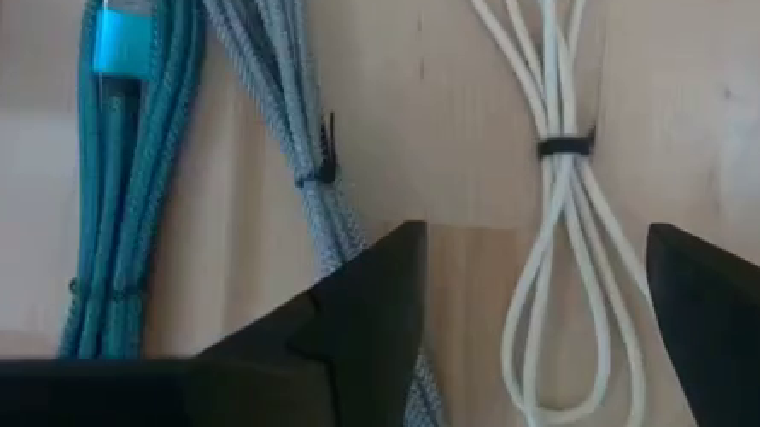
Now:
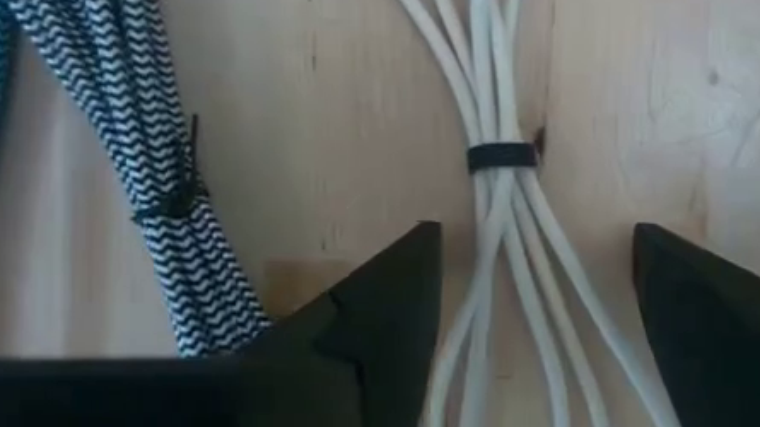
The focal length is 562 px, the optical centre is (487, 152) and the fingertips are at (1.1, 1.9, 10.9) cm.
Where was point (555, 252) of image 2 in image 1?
[603, 223]
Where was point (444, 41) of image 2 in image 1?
[520, 58]
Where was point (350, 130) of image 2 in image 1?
[447, 124]
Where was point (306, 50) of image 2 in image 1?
[416, 64]
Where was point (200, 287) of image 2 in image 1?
[341, 237]
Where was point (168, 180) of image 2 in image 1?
[319, 155]
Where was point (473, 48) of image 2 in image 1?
[544, 64]
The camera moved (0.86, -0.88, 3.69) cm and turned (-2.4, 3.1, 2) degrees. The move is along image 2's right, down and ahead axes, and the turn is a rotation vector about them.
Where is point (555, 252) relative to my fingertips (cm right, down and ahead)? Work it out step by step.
Match in image 1: (603, 223)
Lens distortion: small
With the camera's turn undone = (603, 223) rotated by (2.4, -3.1, -2) degrees = (573, 195)
Disparity in y = 195 - 252 = -57 px
Pixels from centre = 195 - 152 = 43 px
Depth = (focal length · move down - pixels from centre · move ahead) / disparity = (562 · (-0.88) - 43 · 3.69) / (-57) = (-494.56 - 158.67) / (-57) = -653.23 / (-57) = 11.5 cm
Right of the camera = (x - centre x) · depth / focal length = (555 - 487) · 11.5 / 562 = 1.4 cm
Down from the camera = (y - centre y) · depth / focal length = (252 - 152) · 11.5 / 562 = 2.0 cm
Offset = (right, down, depth) - fingertips = (1.4, 2.0, 11.5) - (1.1, 1.9, 10.9) = (0.3, 0.1, 0.6) cm
Between the fingers? yes
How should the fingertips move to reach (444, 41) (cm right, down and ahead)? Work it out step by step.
Match in image 1: (520, 58)
Lens distortion: small
With the camera's turn undone = (520, 58) rotated by (2.4, -3.1, -2) degrees = (486, 33)
Disparity in x = 486 - 444 = 42 px
Pixels from centre = 486 - 487 = -1 px
Depth = (focal length · move right - pixels from centre · move ahead) / disparity = (562 · 0.86 - (-1) · 3.69) / 42 = (483.32 - (-3.69)) / 42 = 487.01 / 42 = 11.6 cm
Right of the camera = (x - centre x) · depth / focal length = (444 - 487) · 11.6 / 562 = -0.9 cm
Down from the camera = (y - centre y) · depth / focal length = (41 - 152) · 11.6 / 562 = -2.3 cm
Offset = (right, down, depth) - fingertips = (-0.9, -2.3, 11.6) - (1.1, 1.9, 10.9) = (-2.0, -4.2, 0.7) cm
Between the fingers? no
